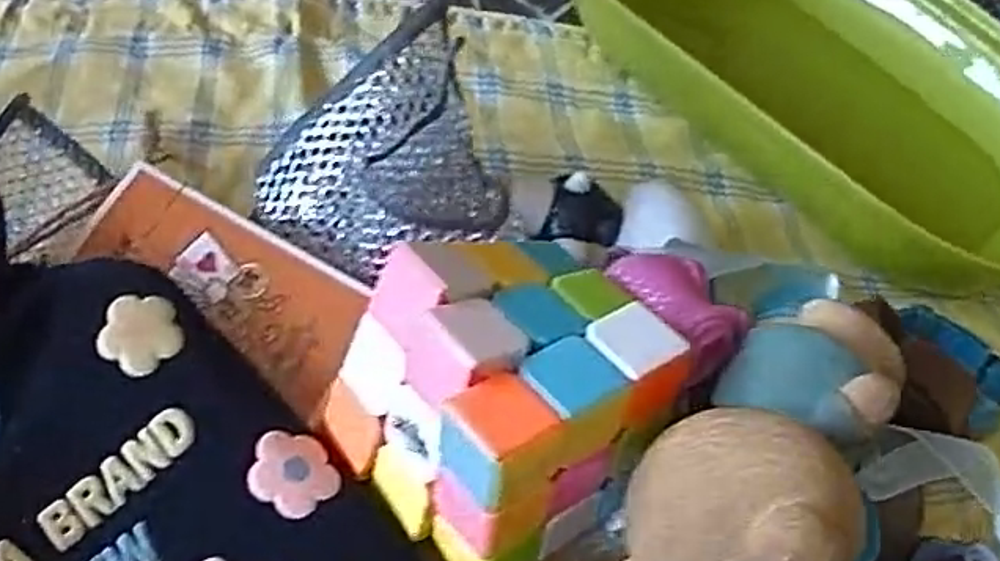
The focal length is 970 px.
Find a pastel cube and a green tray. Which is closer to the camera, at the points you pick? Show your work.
Pastel cube: pixel (463, 343), depth ~ 19.3 cm
Green tray: pixel (813, 52), depth ~ 46.2 cm
Comparison: 19.3 < 46.2
Closer: pastel cube
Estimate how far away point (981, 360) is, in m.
0.348
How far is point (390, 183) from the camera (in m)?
0.246
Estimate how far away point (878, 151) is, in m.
0.428
